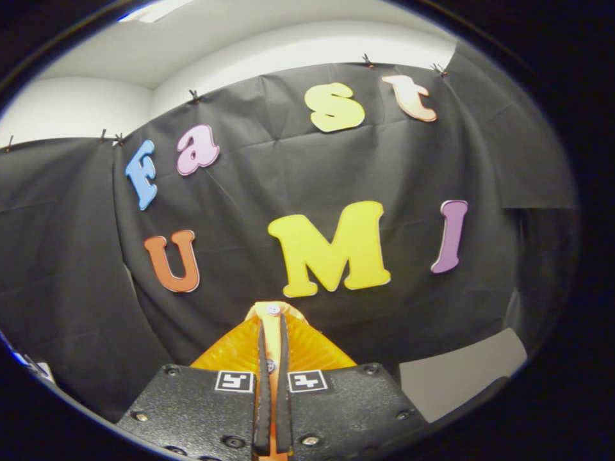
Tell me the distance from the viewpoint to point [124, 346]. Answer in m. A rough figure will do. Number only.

0.50

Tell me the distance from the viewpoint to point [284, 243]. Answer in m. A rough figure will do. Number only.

0.65

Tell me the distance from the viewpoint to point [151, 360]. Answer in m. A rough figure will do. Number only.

0.61

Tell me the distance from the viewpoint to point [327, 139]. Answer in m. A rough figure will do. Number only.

0.61

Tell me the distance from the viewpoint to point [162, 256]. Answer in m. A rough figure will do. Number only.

0.71

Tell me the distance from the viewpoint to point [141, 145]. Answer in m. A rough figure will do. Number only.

0.70

